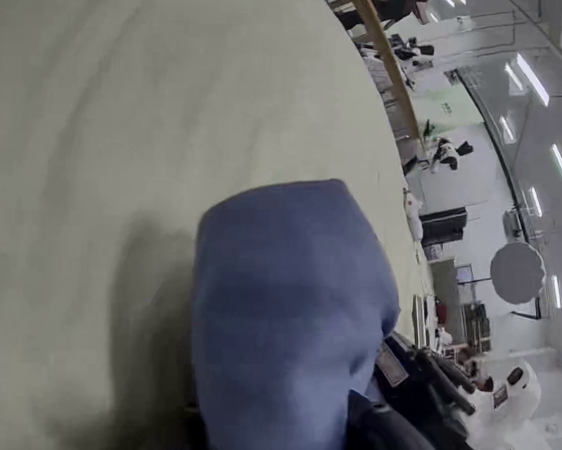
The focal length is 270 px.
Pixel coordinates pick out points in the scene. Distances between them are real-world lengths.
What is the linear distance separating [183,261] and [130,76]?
2.90 inches

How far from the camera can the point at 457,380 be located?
16.5 centimetres

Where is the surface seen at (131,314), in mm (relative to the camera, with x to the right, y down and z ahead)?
(-43, 24, 68)

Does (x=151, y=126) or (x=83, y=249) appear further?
(x=151, y=126)

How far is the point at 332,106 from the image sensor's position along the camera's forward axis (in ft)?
1.029

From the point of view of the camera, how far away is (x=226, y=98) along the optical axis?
13.3cm

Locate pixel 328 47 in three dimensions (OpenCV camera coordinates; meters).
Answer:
(0.081, -0.320, 0.426)

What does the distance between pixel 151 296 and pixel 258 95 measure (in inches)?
5.46

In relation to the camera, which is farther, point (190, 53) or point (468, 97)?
point (468, 97)

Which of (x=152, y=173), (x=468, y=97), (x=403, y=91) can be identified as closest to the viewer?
(x=152, y=173)

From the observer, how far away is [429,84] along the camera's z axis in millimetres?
5458

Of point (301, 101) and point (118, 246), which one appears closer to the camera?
point (118, 246)

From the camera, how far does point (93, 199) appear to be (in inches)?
2.63

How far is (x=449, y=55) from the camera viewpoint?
5.002 meters

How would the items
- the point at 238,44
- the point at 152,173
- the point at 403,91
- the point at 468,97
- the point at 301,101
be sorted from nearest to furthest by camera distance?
the point at 152,173
the point at 238,44
the point at 301,101
the point at 403,91
the point at 468,97

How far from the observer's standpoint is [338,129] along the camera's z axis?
30.6 cm

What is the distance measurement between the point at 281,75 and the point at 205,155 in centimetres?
13.5

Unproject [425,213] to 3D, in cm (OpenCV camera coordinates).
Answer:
(266.0, -28.2, 461.9)

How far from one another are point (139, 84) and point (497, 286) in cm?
423.0

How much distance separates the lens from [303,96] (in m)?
0.233

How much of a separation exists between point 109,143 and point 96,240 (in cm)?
3.2

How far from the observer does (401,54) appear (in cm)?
348.0

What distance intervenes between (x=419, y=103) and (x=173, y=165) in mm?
5814
